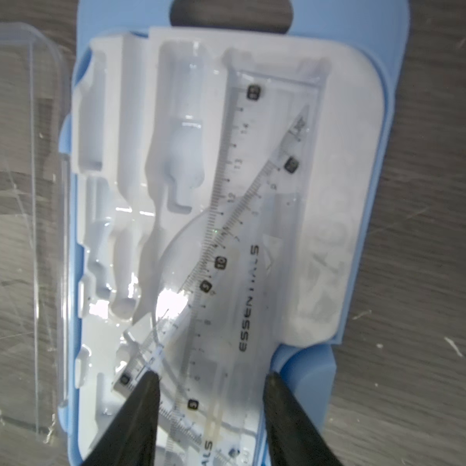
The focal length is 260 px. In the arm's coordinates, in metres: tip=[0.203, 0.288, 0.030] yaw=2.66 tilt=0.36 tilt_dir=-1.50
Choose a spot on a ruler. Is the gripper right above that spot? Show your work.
Ruler: pixel (255, 121)
Going straight down, the gripper lands at: (221, 383)
Error right in the image ≈ 0.011 m
Error up in the image ≈ 0.083 m
Image right, in the arm's axes = (cos(yaw), sin(yaw)) = (cos(2.66), sin(2.66)) = (-0.886, 0.463)
Image up, in the arm's axes = (-sin(yaw), cos(yaw)) = (-0.463, -0.886)
Move = error right × image right + error up × image up = 0.011 × (-0.886, 0.463) + 0.083 × (-0.463, -0.886) = (-0.048, -0.068) m
Goal = tip + move = (0.203, 0.288) + (-0.048, -0.068) = (0.155, 0.220) m
Distance to move = √((-0.048)² + (-0.068)²) = 0.083 m
Lined up (within 0.02 m)? 0.083 ≥ 0.02, so no
